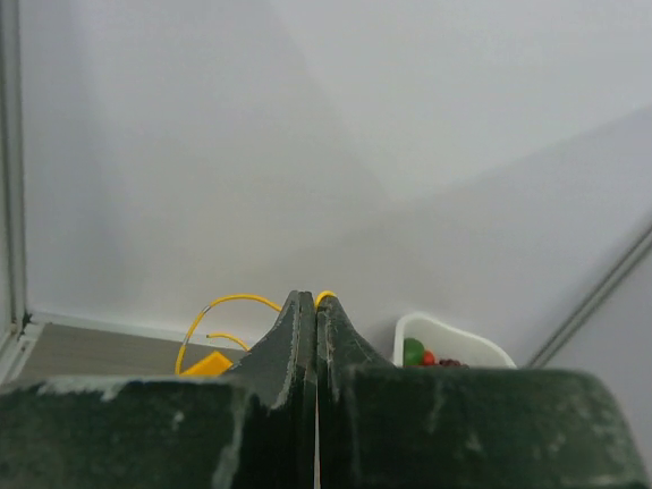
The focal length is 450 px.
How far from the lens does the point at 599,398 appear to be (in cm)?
3.4

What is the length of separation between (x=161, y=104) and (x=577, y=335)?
1038 mm

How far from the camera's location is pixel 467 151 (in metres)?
0.79

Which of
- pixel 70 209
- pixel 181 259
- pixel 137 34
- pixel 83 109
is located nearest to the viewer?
pixel 137 34

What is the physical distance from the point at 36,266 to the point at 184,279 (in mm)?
263

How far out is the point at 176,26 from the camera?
61.7 cm

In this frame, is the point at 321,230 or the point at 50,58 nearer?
the point at 50,58

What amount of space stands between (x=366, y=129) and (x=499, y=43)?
241 millimetres

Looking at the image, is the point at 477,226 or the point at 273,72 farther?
the point at 477,226

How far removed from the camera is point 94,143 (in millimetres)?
696

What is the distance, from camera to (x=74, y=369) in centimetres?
78.7

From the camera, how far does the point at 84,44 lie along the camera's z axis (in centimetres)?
61.6

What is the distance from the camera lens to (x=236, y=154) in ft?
2.42

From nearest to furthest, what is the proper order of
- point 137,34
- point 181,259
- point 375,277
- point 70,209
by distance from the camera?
1. point 137,34
2. point 70,209
3. point 181,259
4. point 375,277

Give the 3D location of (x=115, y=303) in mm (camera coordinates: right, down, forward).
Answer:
(-422, 118, 884)

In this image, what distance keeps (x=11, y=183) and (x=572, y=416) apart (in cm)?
83.7

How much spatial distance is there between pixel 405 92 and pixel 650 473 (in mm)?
856

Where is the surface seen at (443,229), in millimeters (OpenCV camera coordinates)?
(234, -29, 886)

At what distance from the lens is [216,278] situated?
0.88 m

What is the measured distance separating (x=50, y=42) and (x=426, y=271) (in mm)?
760

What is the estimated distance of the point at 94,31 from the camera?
1.994 ft

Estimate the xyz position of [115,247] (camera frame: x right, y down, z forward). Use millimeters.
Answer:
(-386, 6, 810)
